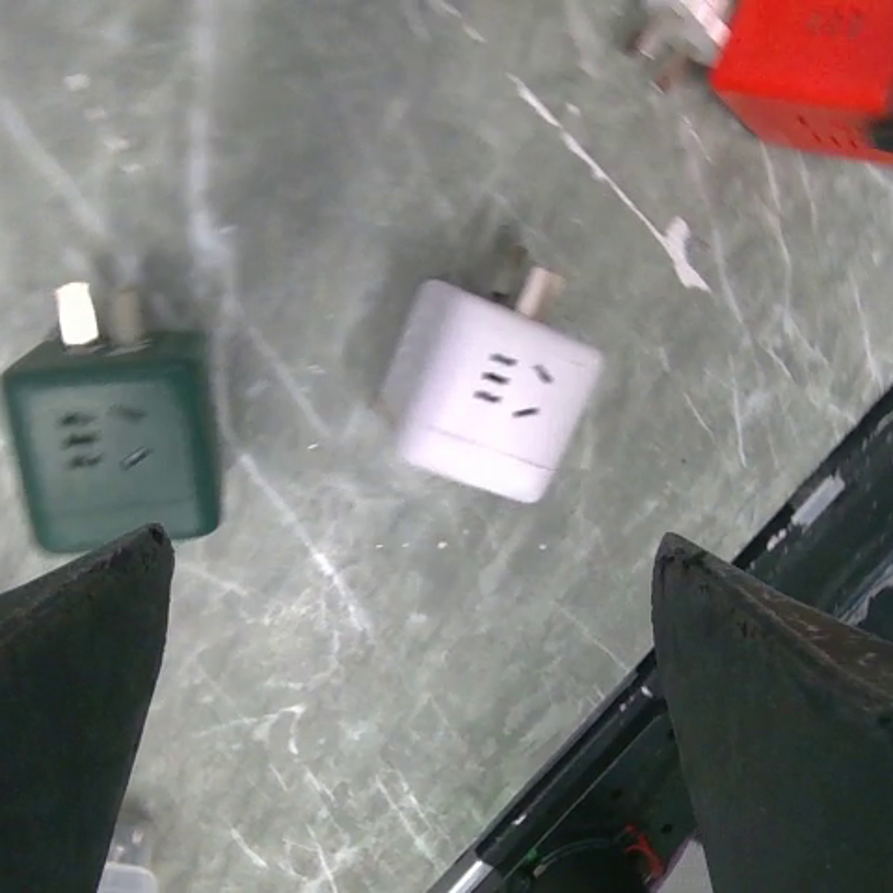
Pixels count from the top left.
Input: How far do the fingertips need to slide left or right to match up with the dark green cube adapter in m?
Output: 0.092 m left.
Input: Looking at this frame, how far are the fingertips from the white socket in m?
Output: Roughly 0.114 m.
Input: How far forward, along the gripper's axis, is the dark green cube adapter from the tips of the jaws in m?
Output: Roughly 0.075 m.
